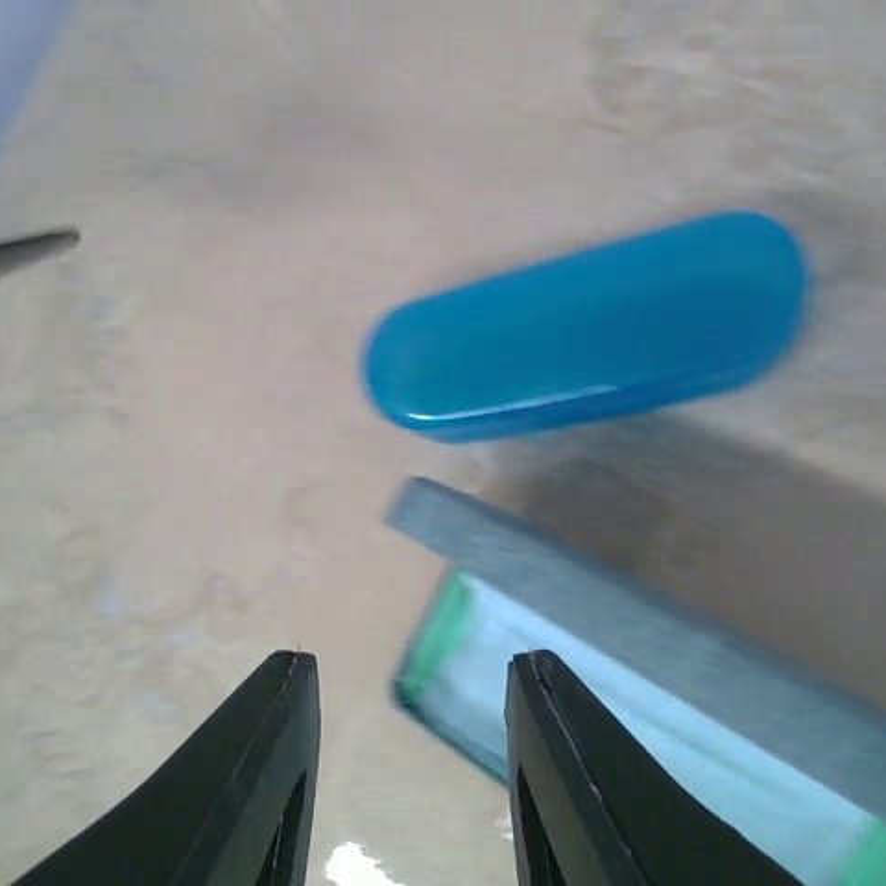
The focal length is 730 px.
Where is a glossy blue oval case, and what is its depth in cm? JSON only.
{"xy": [670, 314], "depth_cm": 23.3}
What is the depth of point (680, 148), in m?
0.29
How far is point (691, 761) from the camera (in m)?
0.23
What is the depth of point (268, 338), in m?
0.37
